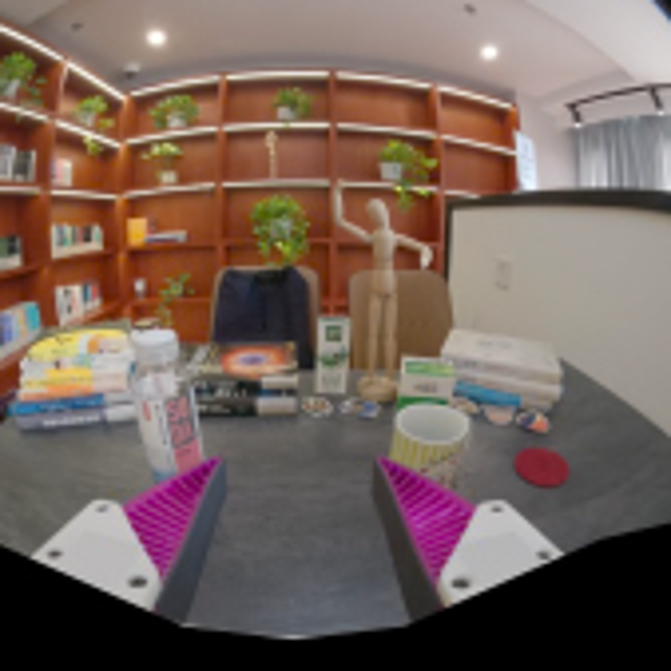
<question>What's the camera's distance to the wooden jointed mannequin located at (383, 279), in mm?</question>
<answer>The depth is 544 mm.</answer>
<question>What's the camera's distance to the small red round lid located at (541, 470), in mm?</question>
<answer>The depth is 375 mm.</answer>
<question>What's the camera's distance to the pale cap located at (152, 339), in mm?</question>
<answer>The depth is 242 mm.</answer>
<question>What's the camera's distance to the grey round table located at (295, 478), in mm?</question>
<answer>The depth is 385 mm.</answer>
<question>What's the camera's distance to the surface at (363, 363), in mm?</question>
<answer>The depth is 1209 mm.</answer>
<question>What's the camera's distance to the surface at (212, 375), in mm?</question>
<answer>The depth is 545 mm.</answer>
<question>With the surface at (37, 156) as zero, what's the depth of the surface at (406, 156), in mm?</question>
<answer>By about 954 mm.</answer>
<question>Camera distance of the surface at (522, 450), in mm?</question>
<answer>It's roughly 427 mm from the lens.</answer>
